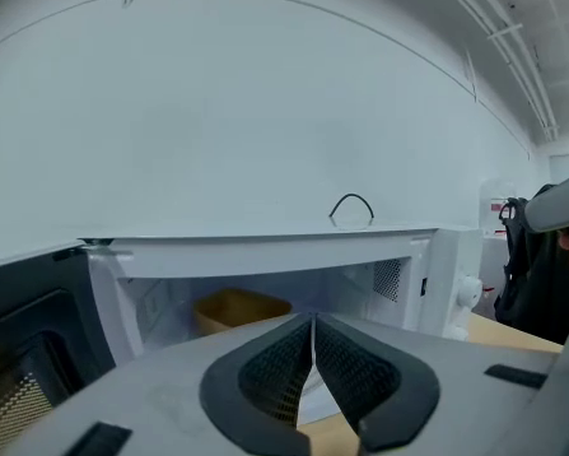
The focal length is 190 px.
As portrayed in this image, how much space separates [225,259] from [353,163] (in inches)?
29.83

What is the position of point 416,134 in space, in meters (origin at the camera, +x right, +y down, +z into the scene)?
(0.718, -0.518, 0.839)

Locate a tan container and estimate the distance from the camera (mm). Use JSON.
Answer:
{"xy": [236, 308], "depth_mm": 356}

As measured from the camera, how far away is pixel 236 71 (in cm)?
59.9

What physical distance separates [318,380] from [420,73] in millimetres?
1560

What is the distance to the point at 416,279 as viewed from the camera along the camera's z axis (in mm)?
188

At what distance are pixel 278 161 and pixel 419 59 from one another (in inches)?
49.52

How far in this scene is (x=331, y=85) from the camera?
2.291ft

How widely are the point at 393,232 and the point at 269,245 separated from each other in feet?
0.411

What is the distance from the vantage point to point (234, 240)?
0.141 metres

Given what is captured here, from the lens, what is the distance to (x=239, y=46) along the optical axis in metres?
0.587

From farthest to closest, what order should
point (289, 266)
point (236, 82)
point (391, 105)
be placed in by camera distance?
point (391, 105) → point (236, 82) → point (289, 266)

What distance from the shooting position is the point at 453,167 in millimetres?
945

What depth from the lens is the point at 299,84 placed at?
66.5cm

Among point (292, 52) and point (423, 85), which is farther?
point (423, 85)

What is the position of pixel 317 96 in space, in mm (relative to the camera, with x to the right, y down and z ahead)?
(126, -546, 687)

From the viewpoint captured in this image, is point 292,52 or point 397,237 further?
point 292,52

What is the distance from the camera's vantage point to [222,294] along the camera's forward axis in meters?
0.366
